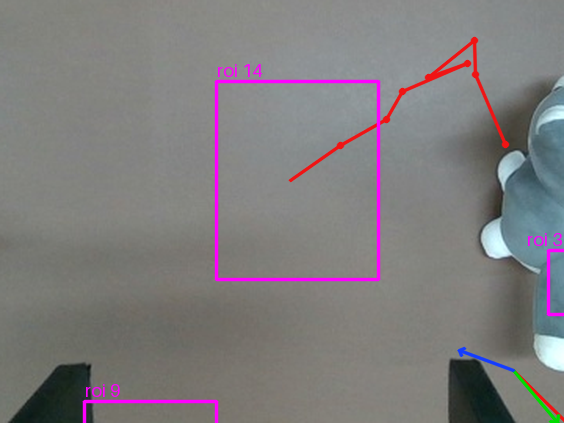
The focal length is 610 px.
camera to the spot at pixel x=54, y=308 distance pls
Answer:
about 25.3 in
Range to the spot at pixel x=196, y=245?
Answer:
about 25.0 in
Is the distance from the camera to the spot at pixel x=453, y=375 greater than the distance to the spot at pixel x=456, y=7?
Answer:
no
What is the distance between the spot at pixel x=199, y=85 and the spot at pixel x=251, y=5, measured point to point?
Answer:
about 3.9 in
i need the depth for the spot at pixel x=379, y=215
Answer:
about 24.9 in
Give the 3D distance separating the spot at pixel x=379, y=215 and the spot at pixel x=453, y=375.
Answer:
about 19.3 in
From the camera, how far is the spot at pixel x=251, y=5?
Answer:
about 24.0 in
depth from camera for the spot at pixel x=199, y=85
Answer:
about 24.3 in
